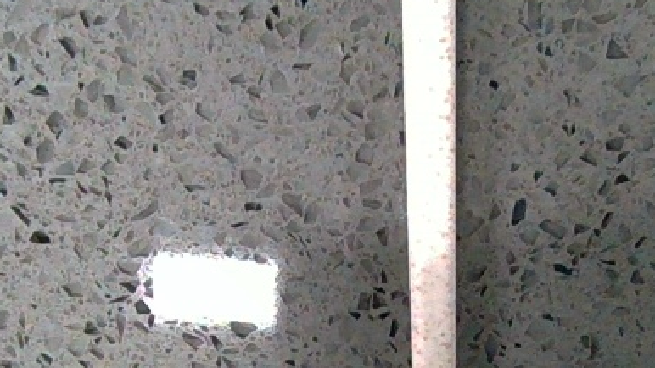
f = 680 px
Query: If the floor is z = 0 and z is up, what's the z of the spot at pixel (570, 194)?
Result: 0.0 cm
